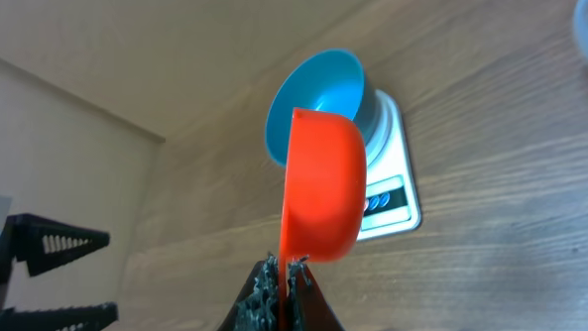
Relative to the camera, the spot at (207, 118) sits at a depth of 0.89 m.
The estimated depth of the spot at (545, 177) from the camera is 0.30 m.
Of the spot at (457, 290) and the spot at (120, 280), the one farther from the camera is the spot at (120, 280).
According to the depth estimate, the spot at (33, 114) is 0.82 m from the camera.
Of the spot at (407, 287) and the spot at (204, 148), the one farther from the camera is the spot at (204, 148).
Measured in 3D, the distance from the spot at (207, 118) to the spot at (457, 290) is 0.75 m.
